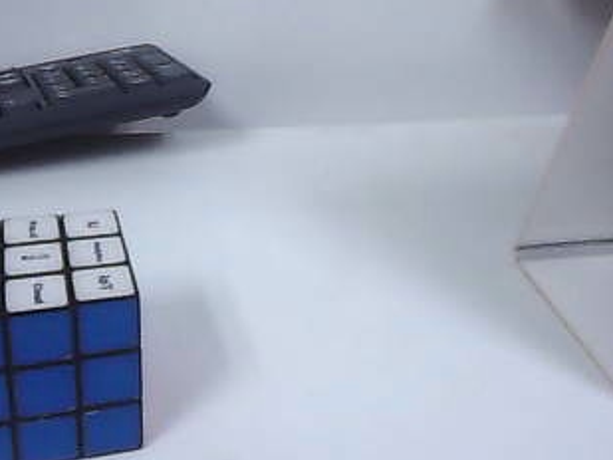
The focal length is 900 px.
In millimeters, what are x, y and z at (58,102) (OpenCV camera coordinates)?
(-127, -65, 454)

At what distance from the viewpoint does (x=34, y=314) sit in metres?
0.255

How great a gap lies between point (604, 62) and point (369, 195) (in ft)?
0.511

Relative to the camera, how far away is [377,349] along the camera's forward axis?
339mm

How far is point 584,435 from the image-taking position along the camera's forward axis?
30.3 cm

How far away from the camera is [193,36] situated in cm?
59.7

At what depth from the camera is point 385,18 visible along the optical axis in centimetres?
61.1

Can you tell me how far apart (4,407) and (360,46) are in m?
0.415

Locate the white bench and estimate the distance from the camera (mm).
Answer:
(383,353), 337 mm

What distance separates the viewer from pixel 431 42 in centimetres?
62.3

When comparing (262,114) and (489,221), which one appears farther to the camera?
(262,114)

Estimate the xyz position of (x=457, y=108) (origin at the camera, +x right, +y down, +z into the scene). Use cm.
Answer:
(10.9, -8.8, 64.9)

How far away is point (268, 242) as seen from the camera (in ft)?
1.334

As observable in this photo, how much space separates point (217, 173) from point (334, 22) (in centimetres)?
18.9

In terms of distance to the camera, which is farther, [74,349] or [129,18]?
[129,18]

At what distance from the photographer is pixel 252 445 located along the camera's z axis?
0.953 ft

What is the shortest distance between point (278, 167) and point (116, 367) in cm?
22.8

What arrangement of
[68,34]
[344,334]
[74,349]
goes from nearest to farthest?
[74,349]
[344,334]
[68,34]
